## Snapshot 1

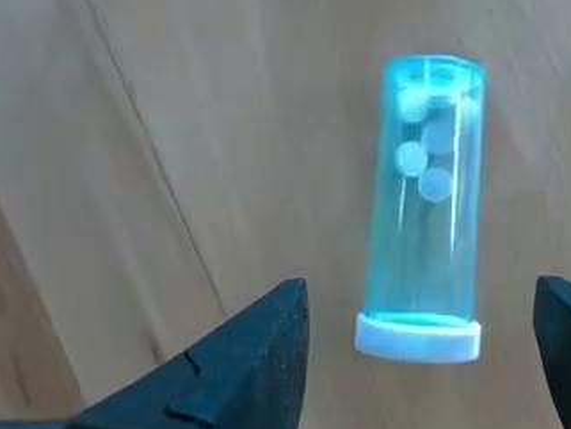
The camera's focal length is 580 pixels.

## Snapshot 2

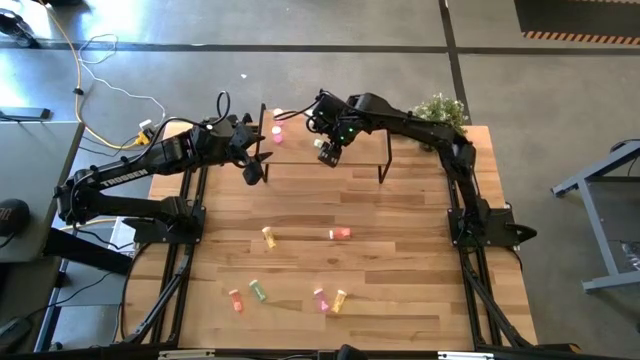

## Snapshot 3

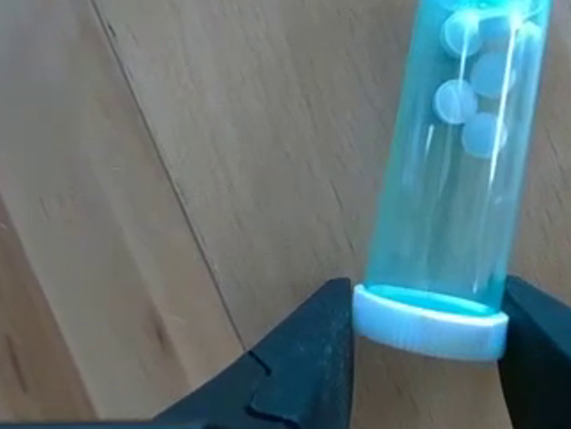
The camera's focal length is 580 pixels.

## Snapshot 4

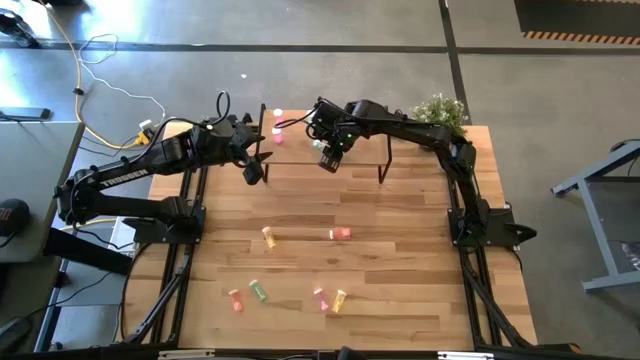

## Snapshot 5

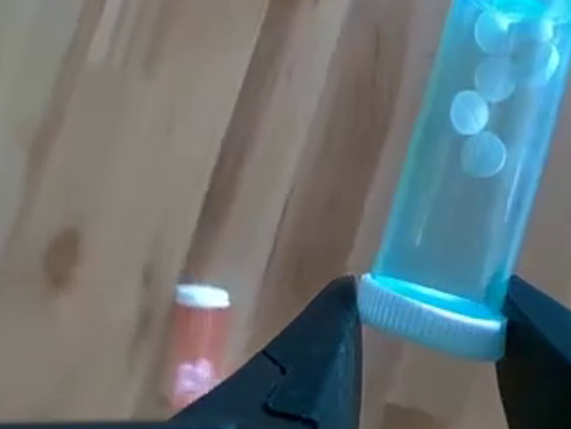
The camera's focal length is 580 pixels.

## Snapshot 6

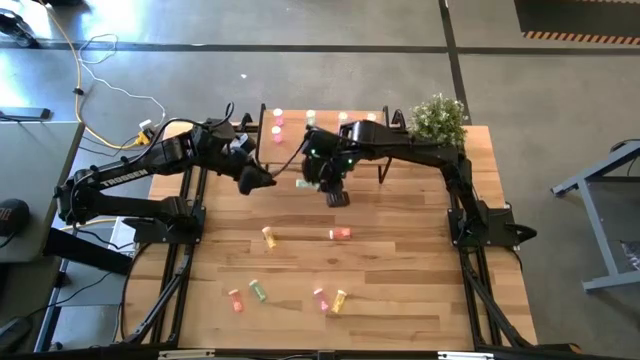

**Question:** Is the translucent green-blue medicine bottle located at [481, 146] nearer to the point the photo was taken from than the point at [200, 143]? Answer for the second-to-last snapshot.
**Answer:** Yes

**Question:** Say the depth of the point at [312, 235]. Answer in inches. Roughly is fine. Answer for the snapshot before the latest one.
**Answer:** The camera is 13 inches from the point at [312, 235].

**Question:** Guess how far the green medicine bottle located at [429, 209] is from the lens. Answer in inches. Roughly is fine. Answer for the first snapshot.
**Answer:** 5 inches.

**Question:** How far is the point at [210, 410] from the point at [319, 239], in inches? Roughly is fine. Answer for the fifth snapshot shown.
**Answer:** I get 11 inches.

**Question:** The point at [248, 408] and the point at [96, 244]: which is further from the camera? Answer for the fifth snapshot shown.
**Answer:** I'd go with the point at [96, 244].

